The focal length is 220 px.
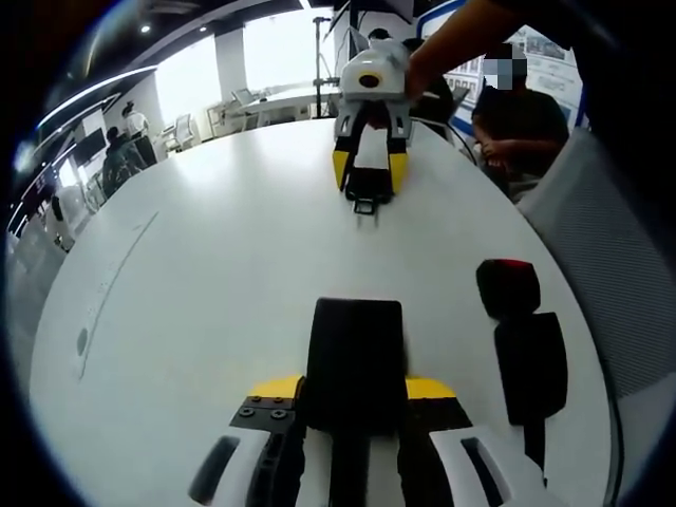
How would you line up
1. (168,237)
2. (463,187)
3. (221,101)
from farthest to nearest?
(221,101) > (463,187) > (168,237)

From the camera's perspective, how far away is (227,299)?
16.2cm

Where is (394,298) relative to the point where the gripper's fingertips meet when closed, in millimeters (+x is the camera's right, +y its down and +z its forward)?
(30, -38, 44)

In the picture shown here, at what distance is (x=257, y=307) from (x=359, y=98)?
0.267 metres

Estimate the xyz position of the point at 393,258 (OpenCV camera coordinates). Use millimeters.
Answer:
(38, -10, 185)

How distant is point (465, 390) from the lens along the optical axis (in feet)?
0.370

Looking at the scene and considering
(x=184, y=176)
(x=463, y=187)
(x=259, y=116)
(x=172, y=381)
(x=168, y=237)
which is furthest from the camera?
(x=259, y=116)

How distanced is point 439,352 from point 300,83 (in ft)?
12.933

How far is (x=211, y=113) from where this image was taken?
2848 millimetres

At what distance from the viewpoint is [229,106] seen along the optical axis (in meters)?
2.835

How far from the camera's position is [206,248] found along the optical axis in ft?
0.663

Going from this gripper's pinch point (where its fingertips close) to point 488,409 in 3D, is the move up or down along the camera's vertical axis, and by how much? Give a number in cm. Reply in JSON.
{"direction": "down", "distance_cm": 3.0}

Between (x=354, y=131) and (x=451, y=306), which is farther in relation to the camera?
(x=354, y=131)

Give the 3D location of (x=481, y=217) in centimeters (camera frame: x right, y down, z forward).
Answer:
(15.7, -6.3, 22.6)

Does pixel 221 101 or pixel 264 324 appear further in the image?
pixel 221 101

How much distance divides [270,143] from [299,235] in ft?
1.161

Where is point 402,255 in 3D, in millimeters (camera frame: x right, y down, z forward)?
(47, -13, 188)

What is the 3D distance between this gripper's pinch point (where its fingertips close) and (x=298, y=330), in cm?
5.1

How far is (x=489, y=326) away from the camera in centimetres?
14.0

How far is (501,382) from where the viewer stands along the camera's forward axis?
11.1 centimetres

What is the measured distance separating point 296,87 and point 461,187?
12.284ft

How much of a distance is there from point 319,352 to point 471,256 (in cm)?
16.2

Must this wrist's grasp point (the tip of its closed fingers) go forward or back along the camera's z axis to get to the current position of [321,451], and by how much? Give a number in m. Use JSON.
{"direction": "back", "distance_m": 0.022}

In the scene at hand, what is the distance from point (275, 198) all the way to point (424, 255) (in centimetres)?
18.6

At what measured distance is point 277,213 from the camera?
0.762 ft

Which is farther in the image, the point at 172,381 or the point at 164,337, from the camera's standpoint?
the point at 164,337

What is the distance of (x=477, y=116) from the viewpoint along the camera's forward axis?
2.695ft
